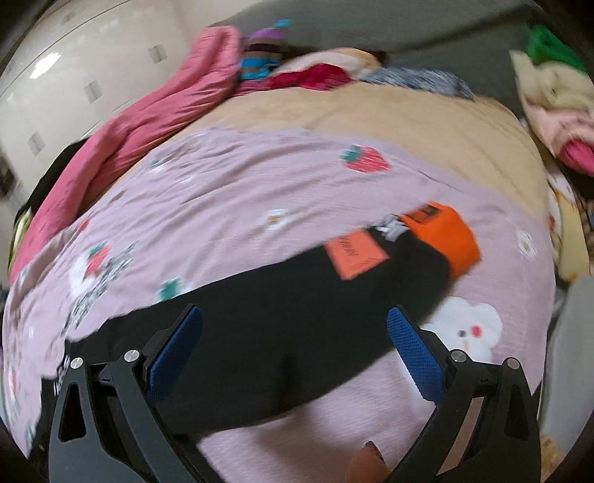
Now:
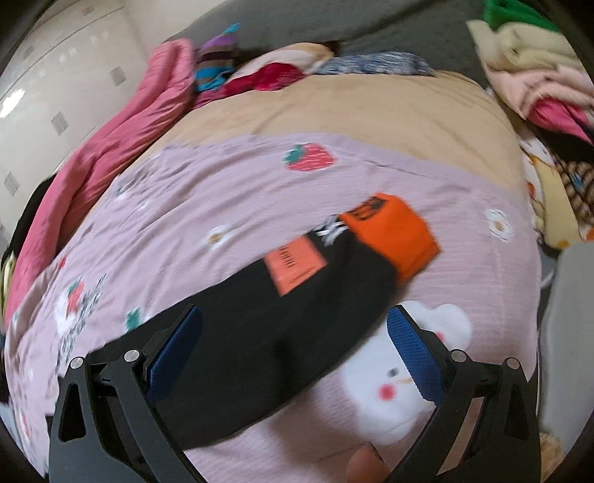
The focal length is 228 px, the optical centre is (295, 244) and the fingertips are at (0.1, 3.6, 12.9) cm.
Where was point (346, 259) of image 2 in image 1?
[406, 256]
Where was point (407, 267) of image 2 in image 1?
[455, 268]
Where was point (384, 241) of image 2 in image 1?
[439, 244]
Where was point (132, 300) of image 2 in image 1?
[171, 270]
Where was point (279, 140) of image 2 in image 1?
[335, 139]
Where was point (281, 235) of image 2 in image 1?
[340, 226]
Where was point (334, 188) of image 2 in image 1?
[389, 192]
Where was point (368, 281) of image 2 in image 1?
[425, 276]
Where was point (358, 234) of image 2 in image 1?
[416, 235]
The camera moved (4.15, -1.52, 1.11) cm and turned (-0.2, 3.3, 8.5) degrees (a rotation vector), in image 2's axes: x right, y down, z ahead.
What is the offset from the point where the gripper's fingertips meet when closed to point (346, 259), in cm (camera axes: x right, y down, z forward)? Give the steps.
Match in image 1: (406, 256)
Lens distortion: too large to triangulate
Estimated depth ≈ 15.8 cm
Right of the camera = (x - centre x) · depth / focal length = (346 - 295) · 15.8 / 228 = 3.5 cm
Down from the camera = (y - centre y) · depth / focal length = (259 - 244) · 15.8 / 228 = 1.0 cm
Offset = (right, down, depth) - fingertips = (3.5, 1.0, 15.8) - (0.1, 3.6, 12.9) = (3.4, -2.6, 2.9) cm
If I closed now, would that point be between the fingertips? no
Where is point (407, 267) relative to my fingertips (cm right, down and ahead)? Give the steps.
Match in image 1: (455, 268)
Lens distortion: too large to triangulate
Estimated depth ≈ 14.1 cm
Right of the camera ≈ 7.6 cm
Down from the camera ≈ 1.6 cm
Offset = (right, down, depth) - fingertips = (7.6, 1.6, 14.1) - (0.1, 3.6, 12.9) = (7.5, -2.0, 1.2) cm
If I closed now, would that point be between the fingertips? no
